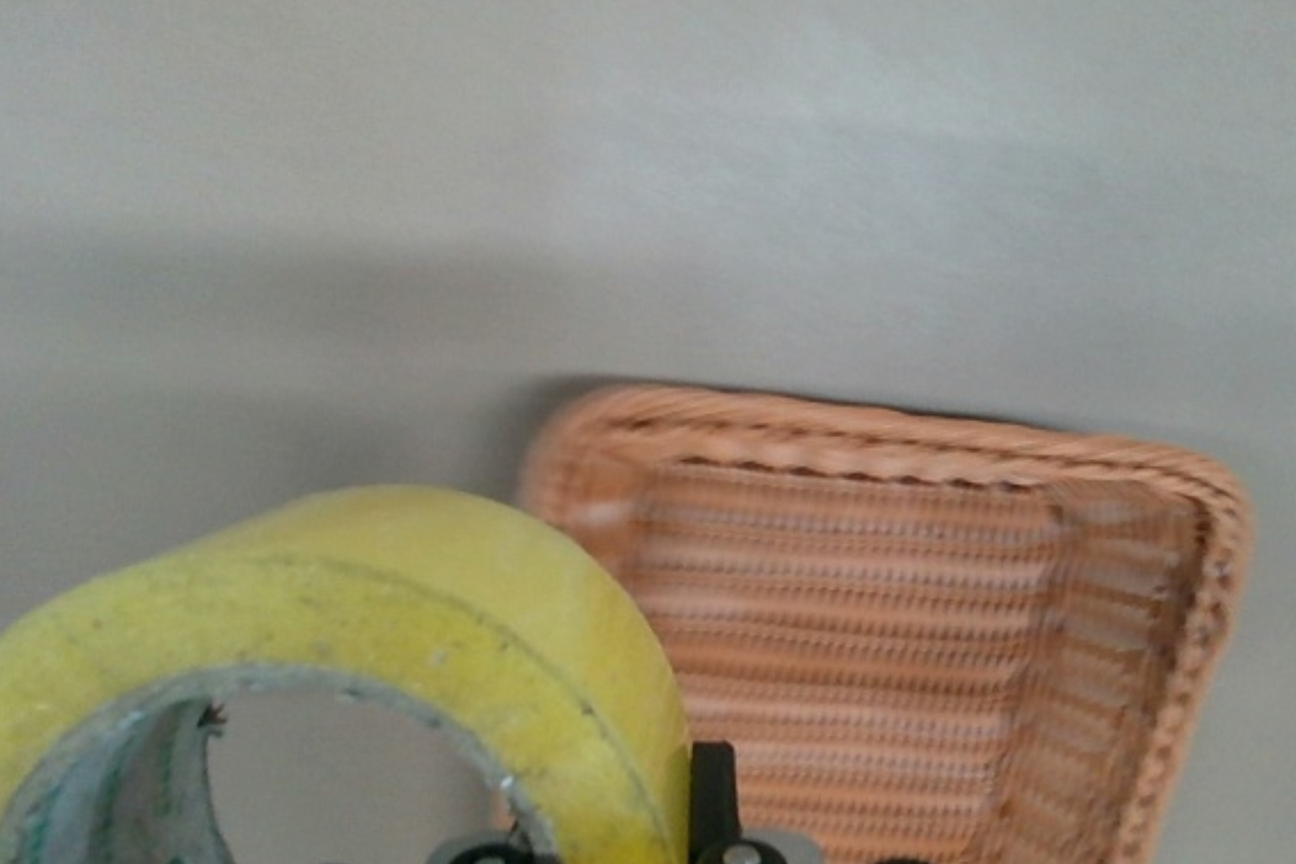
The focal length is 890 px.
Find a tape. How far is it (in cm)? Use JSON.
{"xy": [433, 604], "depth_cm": 11.0}
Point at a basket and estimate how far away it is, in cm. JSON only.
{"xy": [947, 627], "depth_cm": 35.9}
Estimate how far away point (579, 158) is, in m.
0.302
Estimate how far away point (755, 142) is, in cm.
30.6
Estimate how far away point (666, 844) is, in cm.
11.7
